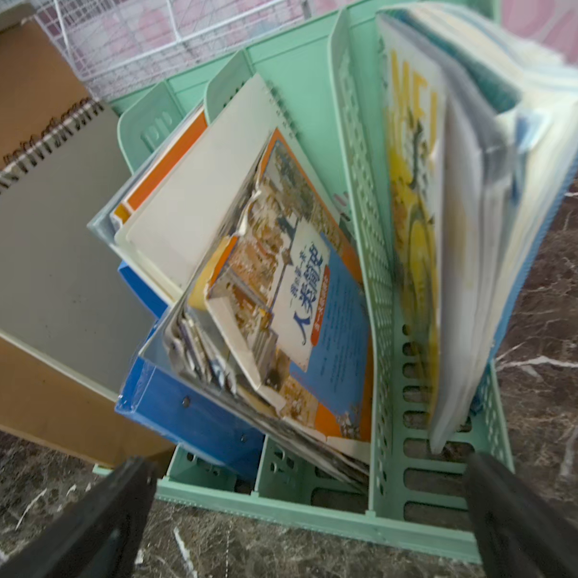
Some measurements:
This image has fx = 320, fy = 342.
<question>Give the end-effector-frame move to the mint-green slotted plastic file organiser at <315, 63>, all three parts.</question>
<answer>Right by 0.6 centimeters, up by 12.3 centimeters and forward by 23.7 centimeters.</answer>
